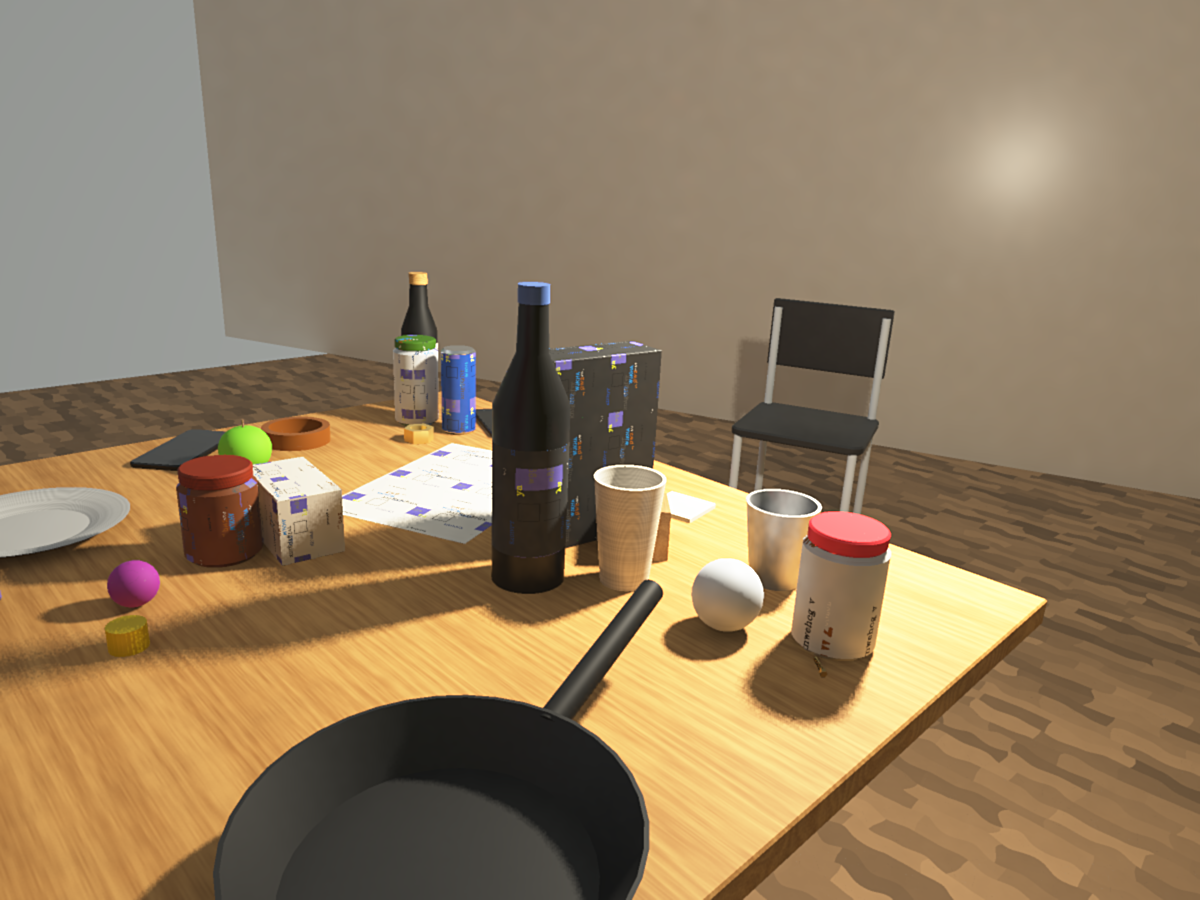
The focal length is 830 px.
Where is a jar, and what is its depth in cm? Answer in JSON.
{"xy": [219, 510], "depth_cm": 83.1}
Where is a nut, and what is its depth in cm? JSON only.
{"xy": [418, 434], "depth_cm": 125.6}
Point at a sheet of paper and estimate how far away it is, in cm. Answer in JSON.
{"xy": [431, 495], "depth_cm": 106.8}
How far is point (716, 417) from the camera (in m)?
4.600
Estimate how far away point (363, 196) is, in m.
5.226
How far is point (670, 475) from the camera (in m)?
1.181
